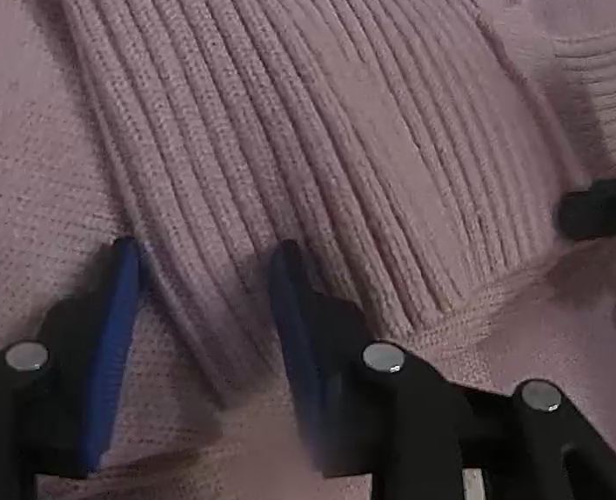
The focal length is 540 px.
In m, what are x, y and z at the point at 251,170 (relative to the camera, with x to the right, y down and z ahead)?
(-0.013, -0.018, 0.121)

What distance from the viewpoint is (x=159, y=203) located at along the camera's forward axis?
0.360ft

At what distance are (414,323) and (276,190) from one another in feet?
0.162

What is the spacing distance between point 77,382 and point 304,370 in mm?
38

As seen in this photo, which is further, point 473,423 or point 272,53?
point 272,53

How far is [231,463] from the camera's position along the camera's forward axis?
11.5 cm

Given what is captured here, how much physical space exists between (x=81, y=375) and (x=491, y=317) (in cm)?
12.9

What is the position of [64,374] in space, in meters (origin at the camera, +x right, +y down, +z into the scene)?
(-0.037, 0.021, 0.076)

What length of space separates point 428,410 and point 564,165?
0.155m

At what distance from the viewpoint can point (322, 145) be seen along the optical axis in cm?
12.5

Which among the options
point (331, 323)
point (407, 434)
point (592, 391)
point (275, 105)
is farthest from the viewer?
point (592, 391)

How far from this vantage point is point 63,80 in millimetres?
106

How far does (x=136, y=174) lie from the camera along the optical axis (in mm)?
109

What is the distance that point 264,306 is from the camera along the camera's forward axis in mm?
120

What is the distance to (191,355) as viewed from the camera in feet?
0.372

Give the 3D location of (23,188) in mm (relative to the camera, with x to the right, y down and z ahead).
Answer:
(-57, -11, 97)

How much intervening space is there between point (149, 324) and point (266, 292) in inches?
1.07

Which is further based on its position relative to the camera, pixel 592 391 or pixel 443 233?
pixel 592 391

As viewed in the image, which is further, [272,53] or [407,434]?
[272,53]

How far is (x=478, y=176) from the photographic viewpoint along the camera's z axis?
0.159 metres

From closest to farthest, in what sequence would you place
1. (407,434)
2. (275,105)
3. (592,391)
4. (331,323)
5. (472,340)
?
(407,434) → (331,323) → (275,105) → (472,340) → (592,391)

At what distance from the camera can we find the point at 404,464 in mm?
68

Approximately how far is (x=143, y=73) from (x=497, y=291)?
12.2cm
